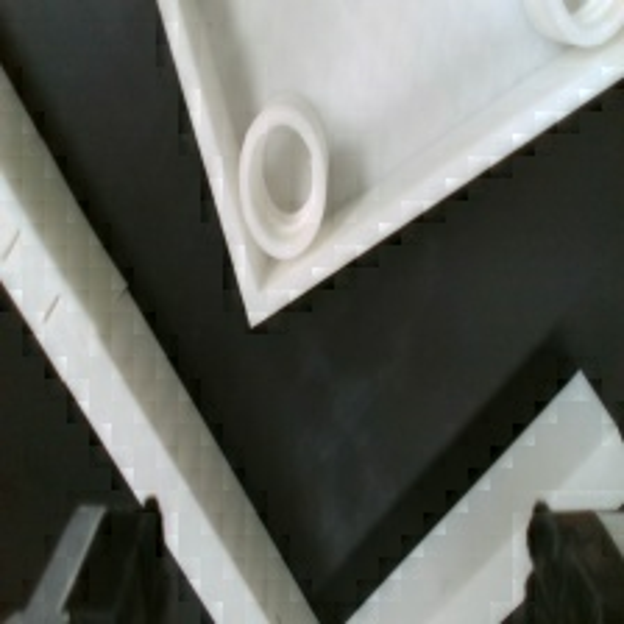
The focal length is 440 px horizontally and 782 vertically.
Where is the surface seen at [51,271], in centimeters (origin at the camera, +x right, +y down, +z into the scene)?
(-10.6, -0.8, 17.7)

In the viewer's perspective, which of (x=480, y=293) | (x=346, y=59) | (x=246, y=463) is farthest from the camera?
(x=246, y=463)

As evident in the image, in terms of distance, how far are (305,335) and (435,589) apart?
0.290ft

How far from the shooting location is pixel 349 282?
0.201m

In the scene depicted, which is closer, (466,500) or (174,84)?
(174,84)

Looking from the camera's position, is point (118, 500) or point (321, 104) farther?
point (118, 500)

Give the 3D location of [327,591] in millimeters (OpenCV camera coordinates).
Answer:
(6, 86, 238)

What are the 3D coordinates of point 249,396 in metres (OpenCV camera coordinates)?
(-0.033, 0.025, 0.215)

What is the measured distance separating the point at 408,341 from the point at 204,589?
11.5cm

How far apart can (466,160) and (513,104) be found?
2.3cm

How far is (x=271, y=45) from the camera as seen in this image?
17.9cm

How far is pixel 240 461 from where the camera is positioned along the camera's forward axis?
222 millimetres

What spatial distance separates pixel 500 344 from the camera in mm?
204

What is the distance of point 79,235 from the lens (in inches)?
7.57

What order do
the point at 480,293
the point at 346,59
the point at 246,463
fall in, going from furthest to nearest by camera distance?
the point at 246,463 → the point at 480,293 → the point at 346,59

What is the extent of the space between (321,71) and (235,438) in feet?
0.355

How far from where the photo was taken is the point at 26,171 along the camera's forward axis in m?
0.180

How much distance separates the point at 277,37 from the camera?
178 millimetres

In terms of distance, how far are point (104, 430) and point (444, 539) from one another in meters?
0.155

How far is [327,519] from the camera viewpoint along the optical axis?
22.8 cm

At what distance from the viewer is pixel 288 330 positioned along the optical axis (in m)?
0.207
